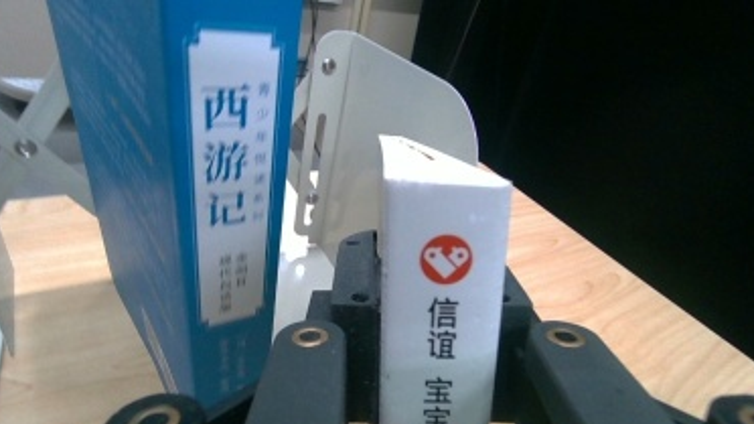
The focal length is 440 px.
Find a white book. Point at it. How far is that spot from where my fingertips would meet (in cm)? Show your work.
Where the fingertips would meet: pixel (405, 272), depth ≈ 11.4 cm
White book: pixel (446, 203), depth ≈ 6.5 cm
Ahead = object depth - fingertip depth = 6.5 - 11.4 = -4.9 cm
Right of the fingertips ≈ 0.2 cm
Down from the fingertips ≈ -1.3 cm
Total distance = sqrt(ahead^2 + right^2 + down^2) = sqrt((-4.9)^2 + 0.2^2 + (-1.3)^2) = 5.1 cm
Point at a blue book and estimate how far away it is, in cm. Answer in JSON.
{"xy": [179, 65], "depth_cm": 8.8}
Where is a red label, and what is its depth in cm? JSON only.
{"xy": [446, 254], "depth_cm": 6.7}
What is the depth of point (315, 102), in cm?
29.4
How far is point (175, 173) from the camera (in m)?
0.10
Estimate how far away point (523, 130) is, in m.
1.42
